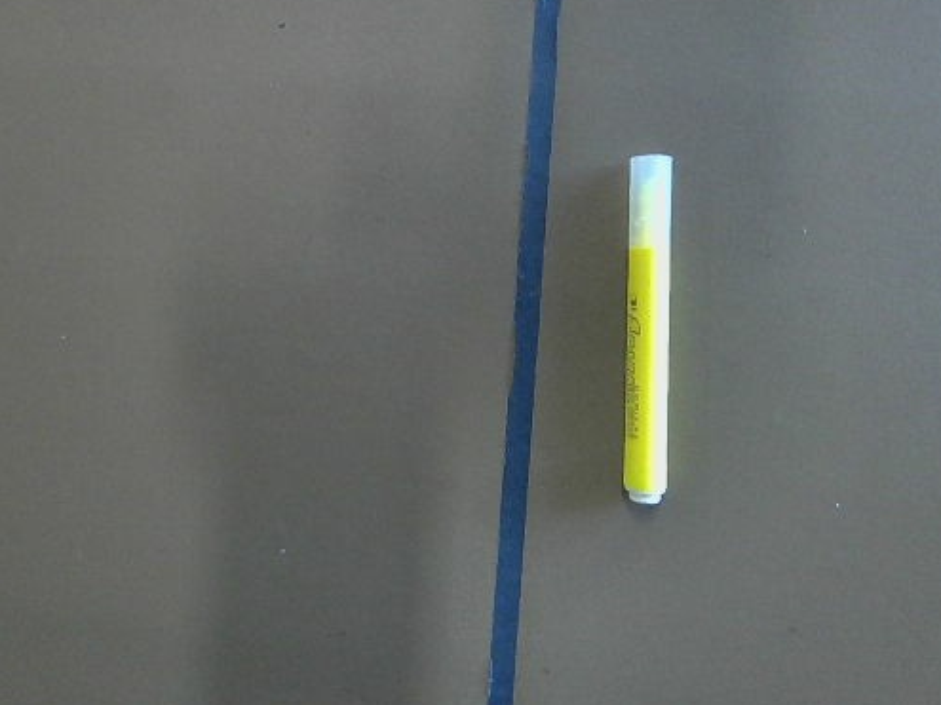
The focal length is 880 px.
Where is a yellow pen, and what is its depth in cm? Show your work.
Position in the image: (647, 352)
Endpoints: (644, 504), (651, 154)
Size in pixels = √((651 − 644)² + (504 − 154)²) = 350 px
Real size ≈ 13.3 cm
Distance from the camera = focal length × real size ÷ size in pixels = 880 × 13.3 ÷ 350 = 33.4 cm
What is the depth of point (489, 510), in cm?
35.4
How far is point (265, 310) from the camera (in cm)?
36.8
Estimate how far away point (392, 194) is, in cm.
36.1
